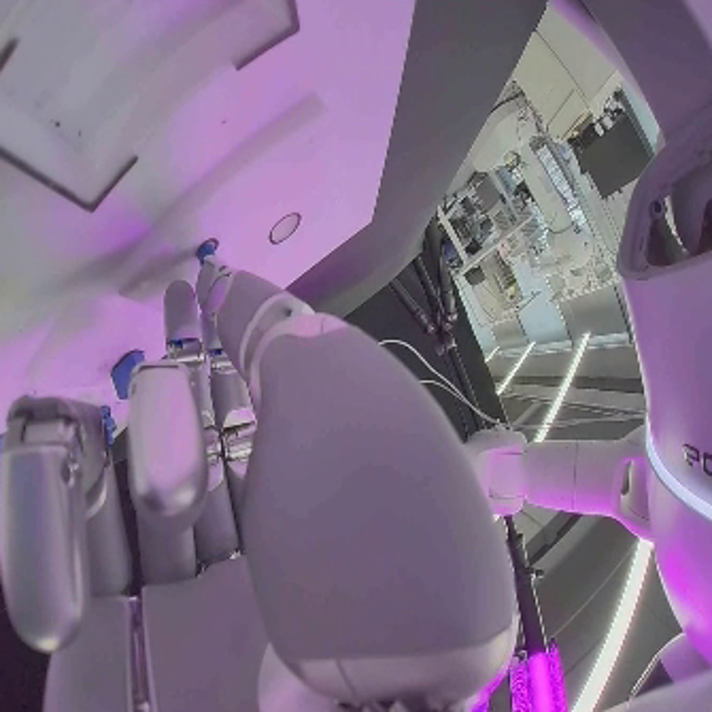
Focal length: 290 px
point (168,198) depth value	8.6 cm
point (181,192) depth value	8.9 cm
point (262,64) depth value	7.2 cm
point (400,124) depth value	16.3 cm
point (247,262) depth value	16.5 cm
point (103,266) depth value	8.3 cm
